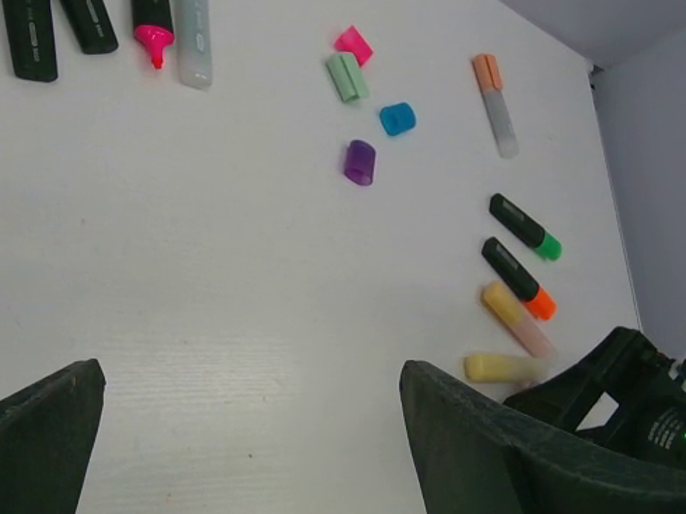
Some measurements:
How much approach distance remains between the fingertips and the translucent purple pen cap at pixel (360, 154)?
Around 11.7 in to go.
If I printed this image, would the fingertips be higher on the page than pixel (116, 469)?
Yes.
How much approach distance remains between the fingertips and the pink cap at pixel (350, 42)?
Around 15.5 in to go.
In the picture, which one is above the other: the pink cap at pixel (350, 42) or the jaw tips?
The pink cap at pixel (350, 42) appears above the jaw tips in the picture.
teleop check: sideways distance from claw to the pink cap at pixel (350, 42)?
I'd say 2.9 in right.
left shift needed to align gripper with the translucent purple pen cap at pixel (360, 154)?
no
